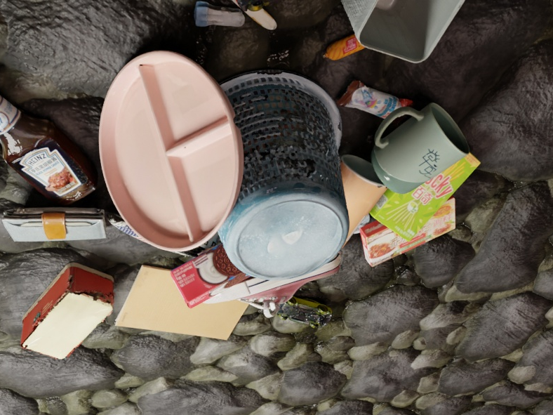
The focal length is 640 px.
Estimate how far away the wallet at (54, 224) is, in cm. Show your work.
Edge pixels: (3, 224), (107, 224)
True size ≈ 14.3 cm
Apparent size = 107 - 3 = 104 px
Distance from the camera = focal length * true size / apparent size = 640 * 14.3 / 104 = 88.0 cm
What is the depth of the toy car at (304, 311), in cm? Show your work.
Edge pixels: (280, 304), (330, 319)
True size ≈ 9.4 cm
Apparent size = sqrt((330 - 280)^2 + (319 - 304)^2) = 52 px
Distance from the camera = focal length * true size / apparent size = 640 * 9.4 / 52 = 115.7 cm
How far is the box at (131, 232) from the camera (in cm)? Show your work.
Edge pixels: (107, 219), (218, 244)
True size ≈ 16.5 cm
Apparent size = sqrt((218 - 107)^2 + (244 - 219)^2) = 114 px
Distance from the camera = focal length * true size / apparent size = 640 * 16.5 / 114 = 92.6 cm
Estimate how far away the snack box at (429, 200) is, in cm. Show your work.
Edge pixels: (469, 153), (395, 233)
True size ≈ 16.1 cm
Apparent size = sqrt((469 - 395)^2 + (233 - 153)^2) = 109 px
Distance from the camera = focal length * true size / apparent size = 640 * 16.1 / 109 = 94.5 cm
